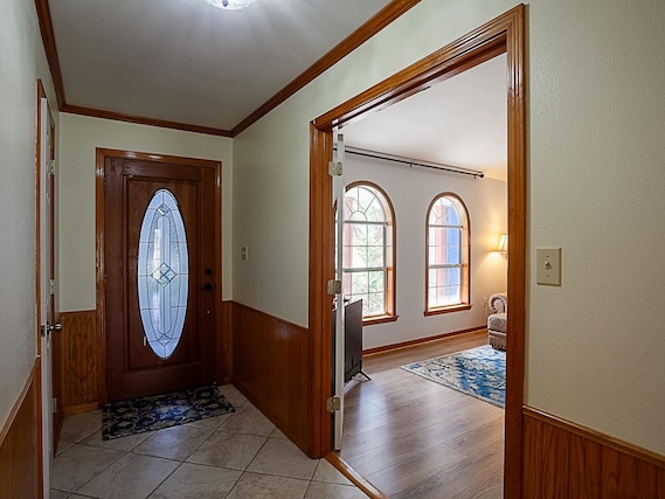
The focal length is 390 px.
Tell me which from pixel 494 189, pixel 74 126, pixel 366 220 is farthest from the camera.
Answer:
pixel 494 189

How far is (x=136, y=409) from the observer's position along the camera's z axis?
3129 millimetres

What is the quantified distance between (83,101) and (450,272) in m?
5.08

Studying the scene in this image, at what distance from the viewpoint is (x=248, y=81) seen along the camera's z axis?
104 inches

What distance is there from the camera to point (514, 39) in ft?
4.29

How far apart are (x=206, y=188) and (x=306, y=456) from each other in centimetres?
248

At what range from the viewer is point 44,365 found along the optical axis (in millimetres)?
1842

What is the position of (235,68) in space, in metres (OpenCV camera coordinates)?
(-0.62, -1.15, 2.46)

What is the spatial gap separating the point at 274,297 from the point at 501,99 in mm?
2481

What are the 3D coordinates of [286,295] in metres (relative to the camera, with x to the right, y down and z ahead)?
(-0.33, 0.33, 2.80)

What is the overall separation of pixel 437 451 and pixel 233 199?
2.76m

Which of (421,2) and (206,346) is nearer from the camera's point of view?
(421,2)

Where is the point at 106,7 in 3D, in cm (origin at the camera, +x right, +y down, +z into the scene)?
(-106, -114, 180)

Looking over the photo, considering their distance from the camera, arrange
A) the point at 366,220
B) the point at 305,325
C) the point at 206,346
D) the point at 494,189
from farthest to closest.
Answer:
1. the point at 494,189
2. the point at 366,220
3. the point at 206,346
4. the point at 305,325

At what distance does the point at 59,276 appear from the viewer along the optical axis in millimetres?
3026

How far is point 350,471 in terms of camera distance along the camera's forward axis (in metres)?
2.30

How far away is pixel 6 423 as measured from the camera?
3.49 feet

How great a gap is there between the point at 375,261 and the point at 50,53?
3.87 meters

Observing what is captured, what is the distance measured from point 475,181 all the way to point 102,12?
548 centimetres

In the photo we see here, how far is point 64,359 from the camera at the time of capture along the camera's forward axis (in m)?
3.06

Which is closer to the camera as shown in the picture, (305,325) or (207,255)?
(305,325)

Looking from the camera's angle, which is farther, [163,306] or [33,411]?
[163,306]

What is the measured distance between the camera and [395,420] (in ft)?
10.1
